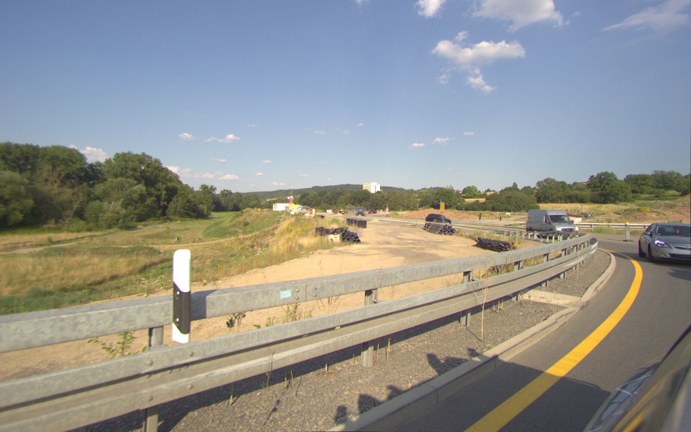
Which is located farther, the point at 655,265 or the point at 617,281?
the point at 655,265

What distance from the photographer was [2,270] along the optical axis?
148ft

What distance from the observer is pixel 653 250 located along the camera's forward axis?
535 inches

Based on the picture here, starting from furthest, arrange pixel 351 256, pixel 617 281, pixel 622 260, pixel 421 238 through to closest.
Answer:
pixel 421 238 → pixel 351 256 → pixel 622 260 → pixel 617 281

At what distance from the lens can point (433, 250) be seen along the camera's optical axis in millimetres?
25558

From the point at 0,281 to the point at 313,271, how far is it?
4503 cm

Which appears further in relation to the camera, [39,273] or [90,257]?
[90,257]

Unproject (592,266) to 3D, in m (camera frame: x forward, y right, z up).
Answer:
(10.65, 7.49, -1.58)

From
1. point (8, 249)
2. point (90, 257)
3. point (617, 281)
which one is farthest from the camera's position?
point (8, 249)

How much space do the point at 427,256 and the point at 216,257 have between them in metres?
46.3

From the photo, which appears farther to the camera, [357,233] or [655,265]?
[357,233]

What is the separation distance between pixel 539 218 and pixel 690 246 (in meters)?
23.2

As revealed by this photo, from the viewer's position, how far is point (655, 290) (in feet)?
24.3

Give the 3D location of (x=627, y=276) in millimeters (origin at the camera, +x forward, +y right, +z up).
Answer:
(9259, 7428, -1612)

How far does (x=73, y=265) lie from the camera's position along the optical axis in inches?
1978

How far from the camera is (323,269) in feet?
47.2

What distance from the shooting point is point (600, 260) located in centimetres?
1254

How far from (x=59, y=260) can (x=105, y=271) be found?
42.1 feet

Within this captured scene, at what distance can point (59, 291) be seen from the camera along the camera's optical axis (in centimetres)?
3020

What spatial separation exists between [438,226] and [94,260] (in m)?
49.3

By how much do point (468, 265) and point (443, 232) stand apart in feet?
88.5

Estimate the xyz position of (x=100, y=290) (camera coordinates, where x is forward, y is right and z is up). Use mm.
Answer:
(37282, -25088, -7873)

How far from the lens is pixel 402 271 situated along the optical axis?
14.1m
